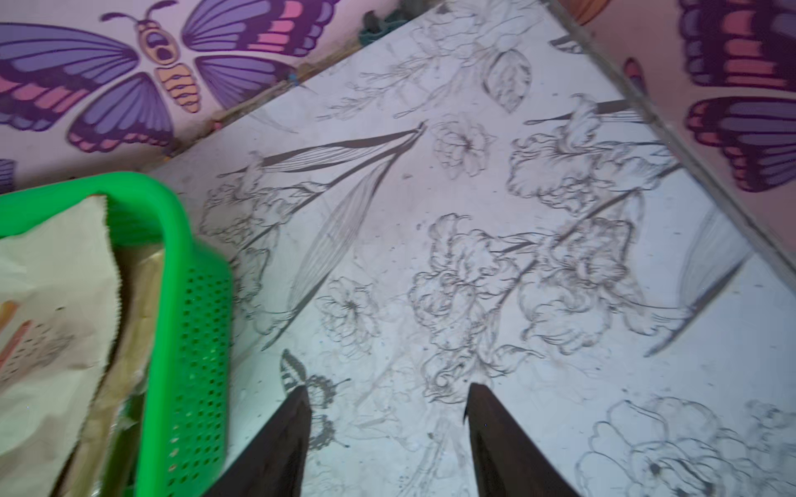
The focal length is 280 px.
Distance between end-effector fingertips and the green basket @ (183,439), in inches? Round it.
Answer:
7in
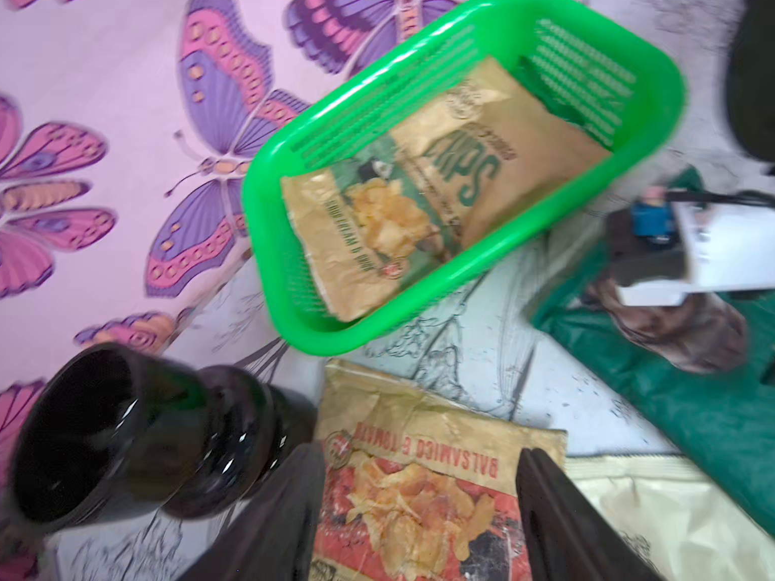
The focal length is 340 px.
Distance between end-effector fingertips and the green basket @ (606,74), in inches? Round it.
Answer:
13in
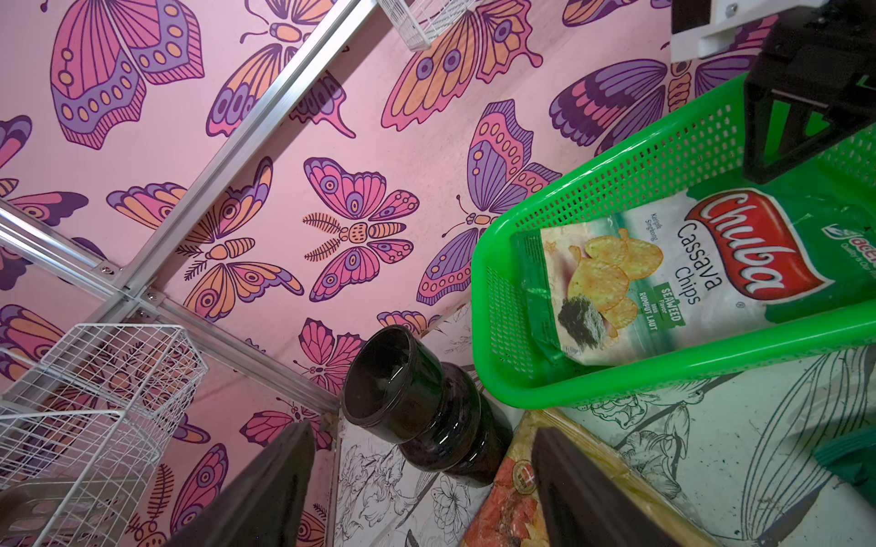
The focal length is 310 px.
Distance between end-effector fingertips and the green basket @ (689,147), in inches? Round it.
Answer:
16in
